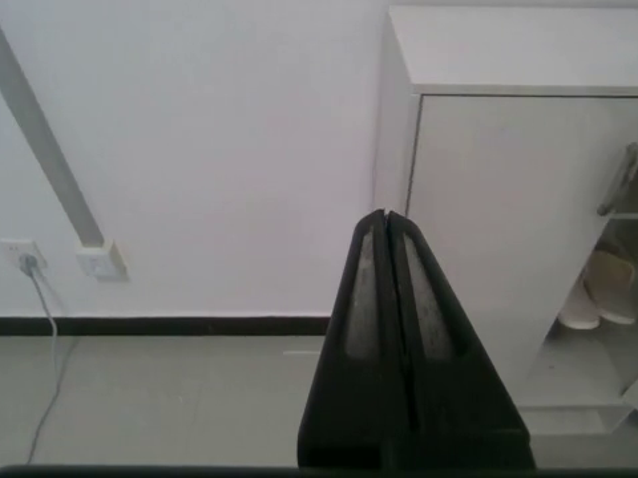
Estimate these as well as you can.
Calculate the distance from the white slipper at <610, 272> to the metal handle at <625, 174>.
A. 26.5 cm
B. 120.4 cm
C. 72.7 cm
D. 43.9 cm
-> D
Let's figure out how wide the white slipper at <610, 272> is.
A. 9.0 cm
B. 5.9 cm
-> A
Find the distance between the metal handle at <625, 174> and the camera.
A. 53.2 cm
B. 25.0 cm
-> A
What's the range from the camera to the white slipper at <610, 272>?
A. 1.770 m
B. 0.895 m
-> B
